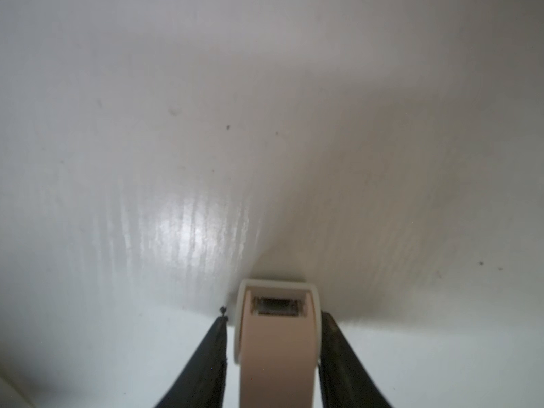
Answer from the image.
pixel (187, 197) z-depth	0.084 meters.
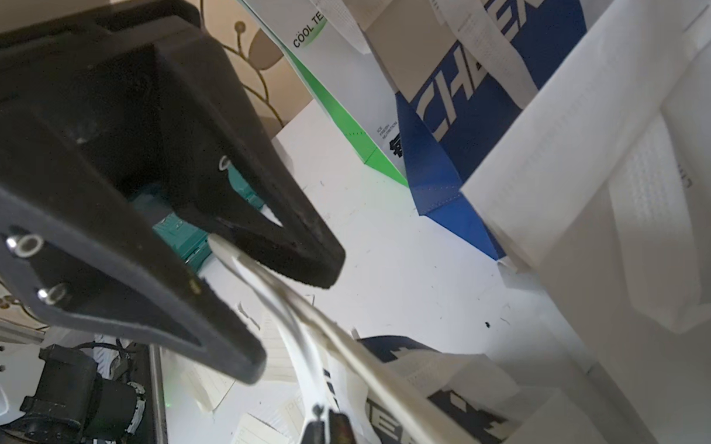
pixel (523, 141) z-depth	0.129 meters.
